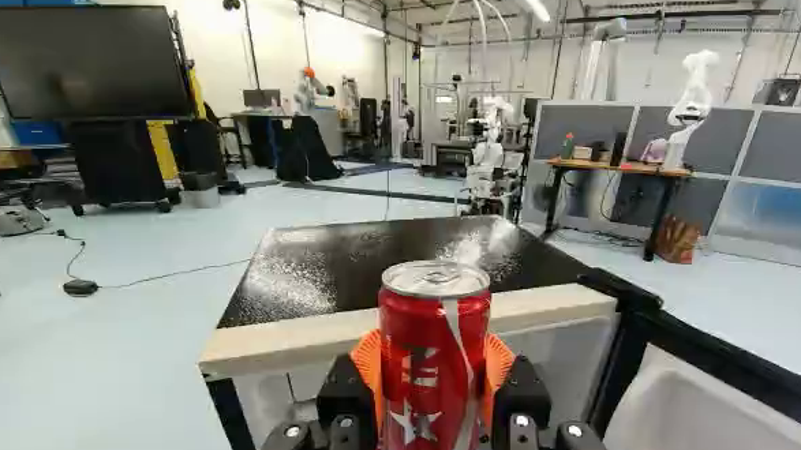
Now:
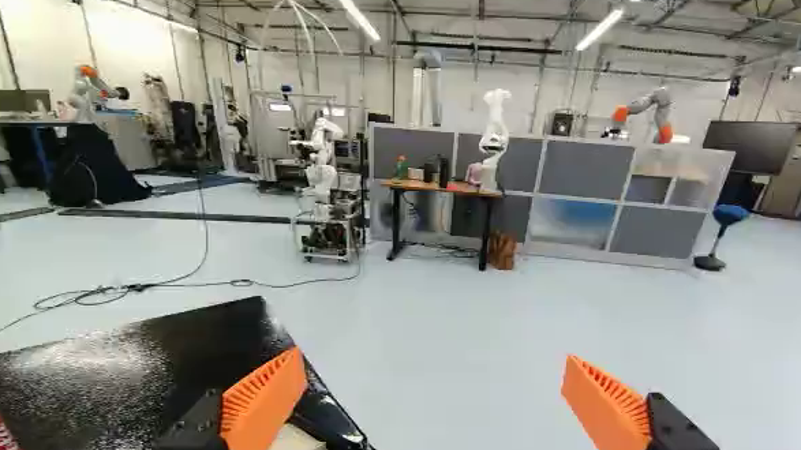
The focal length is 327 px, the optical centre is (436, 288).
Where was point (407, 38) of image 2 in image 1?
[580, 15]
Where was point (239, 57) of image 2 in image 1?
[415, 55]
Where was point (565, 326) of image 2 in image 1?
[762, 334]
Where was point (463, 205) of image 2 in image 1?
[631, 188]
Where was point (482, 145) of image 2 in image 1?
[675, 115]
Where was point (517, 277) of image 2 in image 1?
[694, 272]
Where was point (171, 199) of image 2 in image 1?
[355, 179]
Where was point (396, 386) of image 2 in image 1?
hidden
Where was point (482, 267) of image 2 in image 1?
[647, 257]
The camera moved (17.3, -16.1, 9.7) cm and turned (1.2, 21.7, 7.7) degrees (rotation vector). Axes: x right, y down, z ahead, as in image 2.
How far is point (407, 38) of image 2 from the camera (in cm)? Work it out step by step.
Match in image 1: (580, 15)
Lens distortion: small
With the camera's turn undone = (580, 15) rotated by (-1.2, -21.7, -7.7) degrees = (414, 36)
Shift in x = 414 - 407 = 7 px, too small to triangulate
Depth: about 701.2 cm
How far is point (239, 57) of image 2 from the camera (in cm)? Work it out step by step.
Match in image 1: (415, 55)
Lens distortion: small
With the camera's turn undone = (415, 55) rotated by (-1.2, -21.7, -7.7) degrees = (247, 51)
Shift in x = 247 - 239 = 8 px, too small to triangulate
Depth: about 683.0 cm
